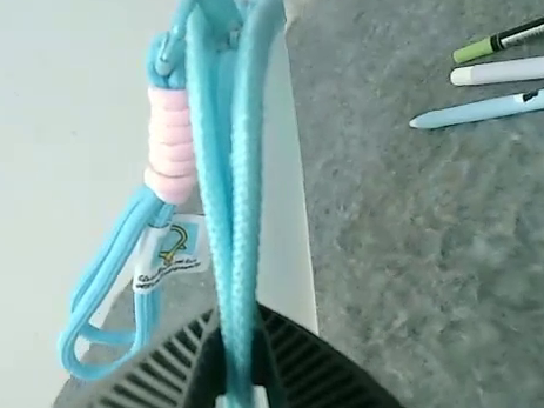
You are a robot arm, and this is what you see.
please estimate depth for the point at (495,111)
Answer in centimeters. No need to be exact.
It's about 31 cm away.

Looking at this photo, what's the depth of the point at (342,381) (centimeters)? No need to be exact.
About 10 cm.

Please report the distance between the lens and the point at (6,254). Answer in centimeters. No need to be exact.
Approximately 60 cm.

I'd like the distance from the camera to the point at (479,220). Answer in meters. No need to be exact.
Roughly 0.30 m.

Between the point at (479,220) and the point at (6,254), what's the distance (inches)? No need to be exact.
Looks like 20 in.

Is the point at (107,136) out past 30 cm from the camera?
yes

